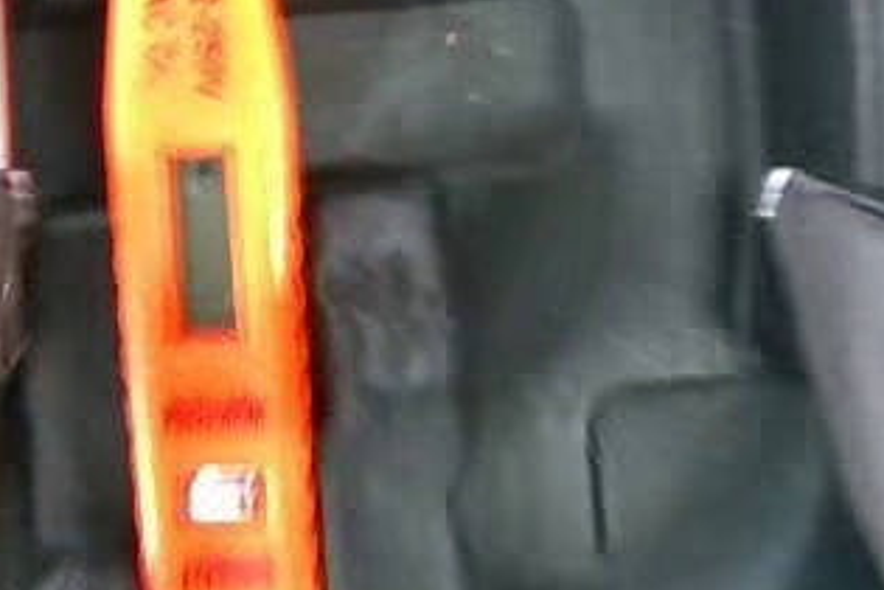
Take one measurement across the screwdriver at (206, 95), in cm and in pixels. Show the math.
True size ≈ 1.7 cm
Opposite edges: (106, 101), (293, 91)
Size in pixels = √((293 - 106)² + (101 - 91)²) = 187 px
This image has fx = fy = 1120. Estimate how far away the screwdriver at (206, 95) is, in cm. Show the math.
Depth = focal length · true size / size in pixels = 1120 · 1.7 / 187 = 10.2 cm
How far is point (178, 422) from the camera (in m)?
0.099
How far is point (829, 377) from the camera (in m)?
0.097
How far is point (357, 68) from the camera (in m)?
0.116
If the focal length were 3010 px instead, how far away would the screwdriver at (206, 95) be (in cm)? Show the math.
Depth = focal length · true size / size in pixels = 3010 · 1.7 / 187 = 27.4 cm
